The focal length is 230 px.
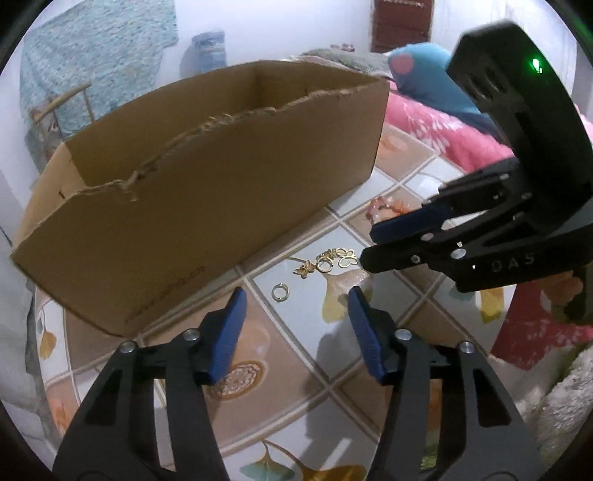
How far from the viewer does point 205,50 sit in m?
1.093

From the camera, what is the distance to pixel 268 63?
25.1cm

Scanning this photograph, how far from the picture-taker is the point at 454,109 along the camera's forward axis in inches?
14.15

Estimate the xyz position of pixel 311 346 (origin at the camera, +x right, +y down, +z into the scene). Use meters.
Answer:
(0.008, 0.071, 0.133)

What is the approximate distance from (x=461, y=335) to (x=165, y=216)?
211 millimetres

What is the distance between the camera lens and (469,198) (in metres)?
0.119

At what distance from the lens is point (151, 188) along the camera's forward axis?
3.34 inches

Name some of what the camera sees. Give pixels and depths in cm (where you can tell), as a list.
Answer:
- chair (66, 96)
- gold ring (279, 292)
- cardboard box (207, 192): 11.1 cm
- pink bed cover (444, 125): 31.4 cm
- blue cushion (426, 77): 36.0 cm
- water dispenser (207, 48)

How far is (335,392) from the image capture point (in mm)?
112

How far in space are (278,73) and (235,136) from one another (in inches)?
8.99

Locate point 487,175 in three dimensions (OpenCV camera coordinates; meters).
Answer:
(0.134, -0.043, 0.116)

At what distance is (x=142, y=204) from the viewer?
8.5 cm

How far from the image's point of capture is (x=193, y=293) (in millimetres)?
152

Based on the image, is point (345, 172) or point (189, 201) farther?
point (345, 172)

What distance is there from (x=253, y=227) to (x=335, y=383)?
0.118 meters

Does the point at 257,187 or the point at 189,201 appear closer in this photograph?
the point at 189,201

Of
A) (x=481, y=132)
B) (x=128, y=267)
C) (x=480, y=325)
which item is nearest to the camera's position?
(x=128, y=267)

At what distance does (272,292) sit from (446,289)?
5.52 inches
